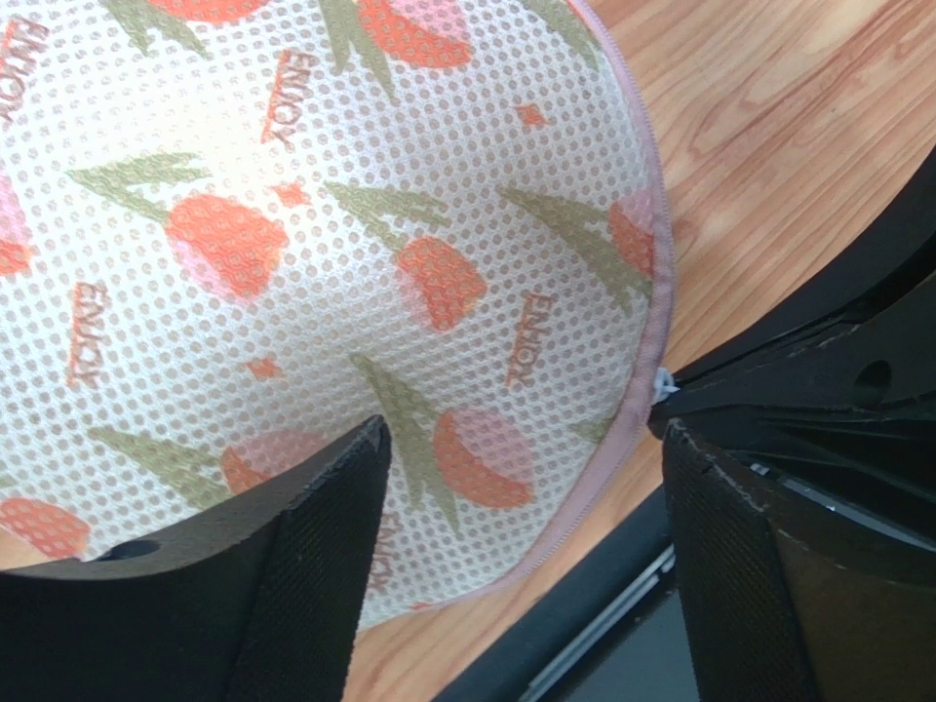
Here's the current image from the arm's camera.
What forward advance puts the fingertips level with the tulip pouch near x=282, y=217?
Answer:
1.4in
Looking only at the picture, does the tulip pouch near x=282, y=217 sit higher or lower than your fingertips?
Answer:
higher
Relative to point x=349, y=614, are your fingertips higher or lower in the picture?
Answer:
higher
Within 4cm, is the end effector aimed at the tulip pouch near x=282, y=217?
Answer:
no
